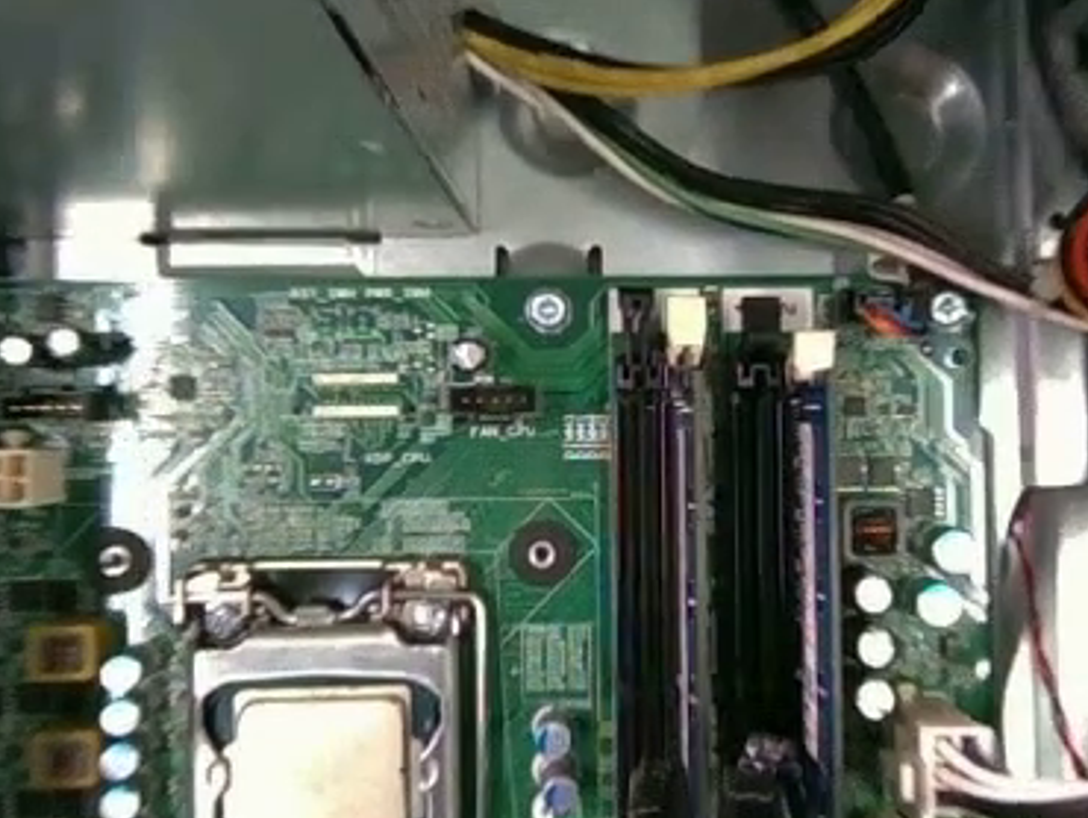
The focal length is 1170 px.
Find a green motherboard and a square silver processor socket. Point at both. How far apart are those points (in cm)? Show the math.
Green motherboard: at (48, 548), depth ≈ 20.5 cm
Square silver processor socket: at (324, 757), depth ≈ 20.0 cm
Offset across the image ≈ 6.1 cm
Depth offset = 20.5 - 20.0 = 0.5 cm
Distance = sqrt(offset across the image^2 + depth offset^2) = sqrt(6.1^2 + 0.5^2) = 6.1 cm
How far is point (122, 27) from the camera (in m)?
0.098
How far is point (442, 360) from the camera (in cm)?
21.0
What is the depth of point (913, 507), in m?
0.211
